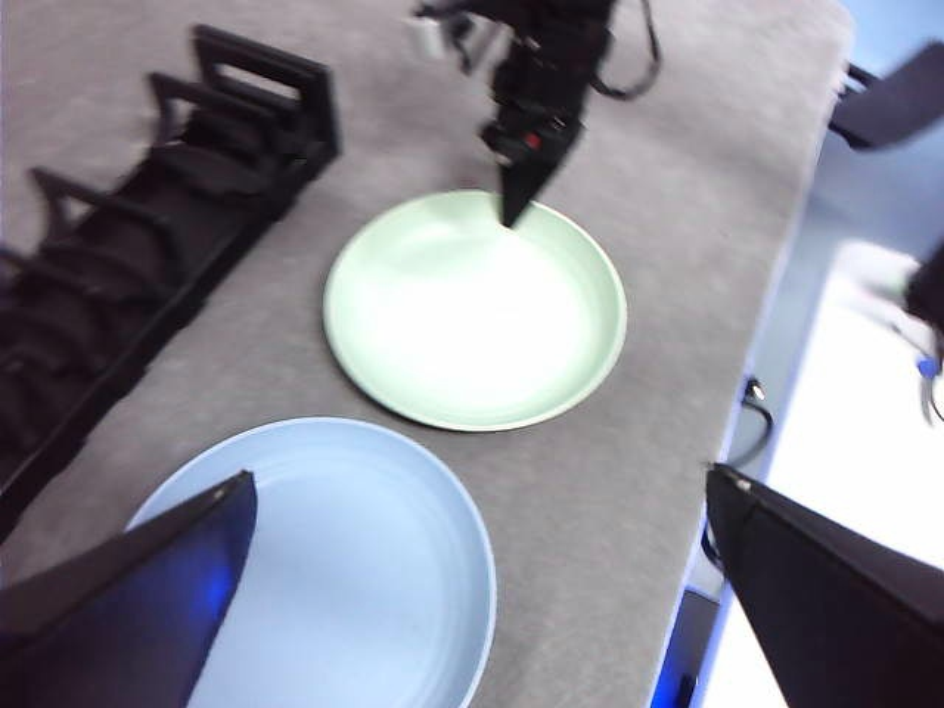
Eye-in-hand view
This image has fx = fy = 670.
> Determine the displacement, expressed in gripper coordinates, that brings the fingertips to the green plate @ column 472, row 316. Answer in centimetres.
Shift 1cm to the left, 7cm down and 34cm forward.
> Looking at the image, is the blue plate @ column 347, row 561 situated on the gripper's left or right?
Confirmed: left.
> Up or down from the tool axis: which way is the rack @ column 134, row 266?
In gripper coordinates, pointing straight at the rack @ column 134, row 266 requires the gripper to move down.
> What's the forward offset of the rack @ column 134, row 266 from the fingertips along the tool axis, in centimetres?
Roughly 33cm ahead of the tips.
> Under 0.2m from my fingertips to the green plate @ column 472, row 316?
no
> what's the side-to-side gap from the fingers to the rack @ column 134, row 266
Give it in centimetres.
I'd say 23cm to the left.
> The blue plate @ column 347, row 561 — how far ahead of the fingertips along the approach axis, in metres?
The blue plate @ column 347, row 561 is 0.19m ahead.
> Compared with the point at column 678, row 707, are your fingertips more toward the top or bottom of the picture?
The fingertips are nearer the top of the picture than the point at column 678, row 707.
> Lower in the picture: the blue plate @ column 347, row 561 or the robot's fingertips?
In the picture, the blue plate @ column 347, row 561 appears lower than the robot's fingertips.
